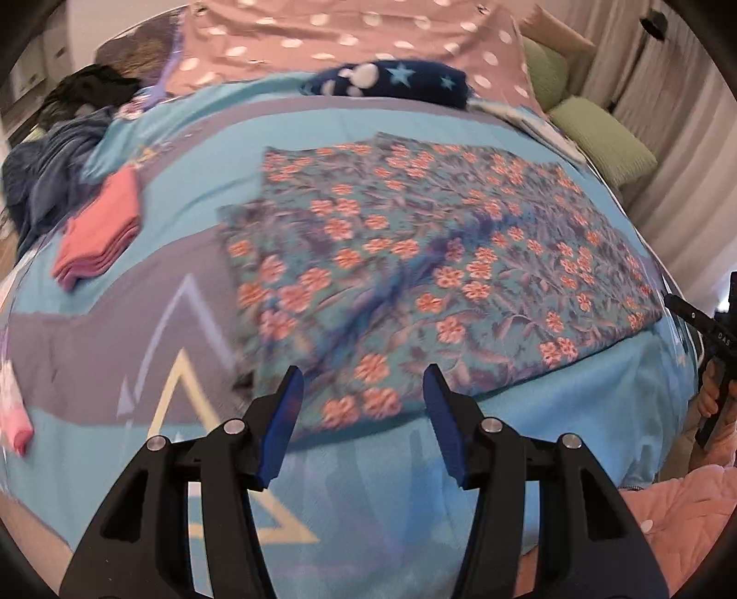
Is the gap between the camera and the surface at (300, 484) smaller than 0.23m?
Yes.
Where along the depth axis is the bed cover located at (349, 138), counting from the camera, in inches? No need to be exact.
It's about 12in away.
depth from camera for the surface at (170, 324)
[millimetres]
178mm, roughly.
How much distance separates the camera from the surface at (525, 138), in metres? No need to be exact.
Depth: 0.42m.
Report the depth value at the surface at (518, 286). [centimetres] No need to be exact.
21cm from the camera.
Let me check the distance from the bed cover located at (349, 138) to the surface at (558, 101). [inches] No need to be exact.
Looks like 56in.
